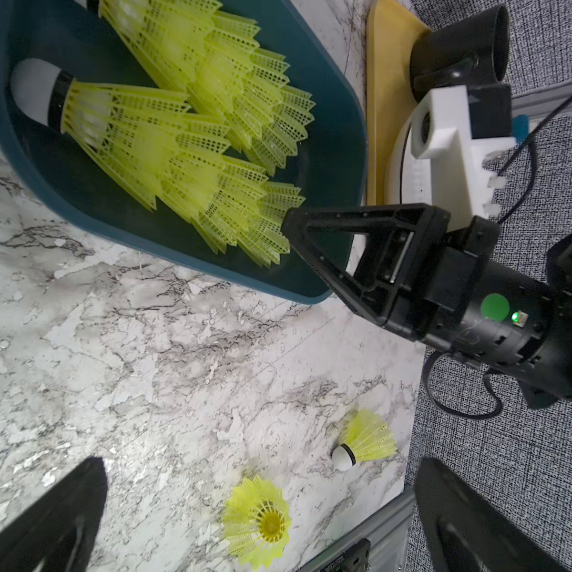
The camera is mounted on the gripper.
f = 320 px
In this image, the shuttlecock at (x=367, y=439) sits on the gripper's right.
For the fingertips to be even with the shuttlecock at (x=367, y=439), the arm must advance 9 inches.
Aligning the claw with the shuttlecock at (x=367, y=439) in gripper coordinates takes 6 inches right and 10 inches down.
